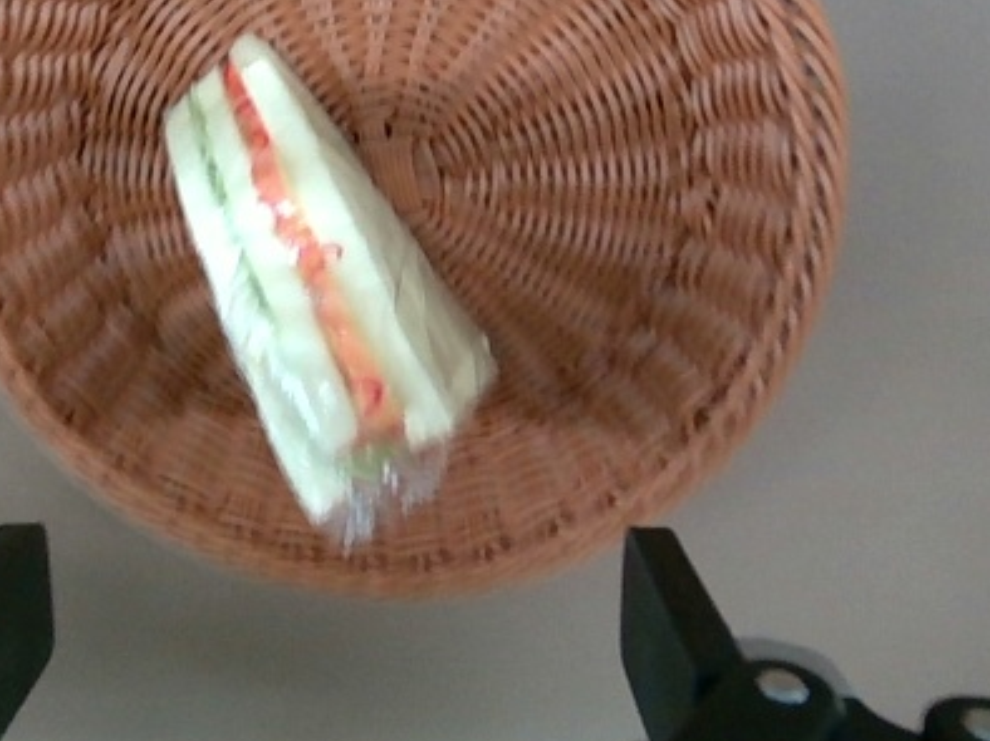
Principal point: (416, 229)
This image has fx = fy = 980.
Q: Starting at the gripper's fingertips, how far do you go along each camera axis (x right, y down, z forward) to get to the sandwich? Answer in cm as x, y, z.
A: -1.5, -3.4, 11.5
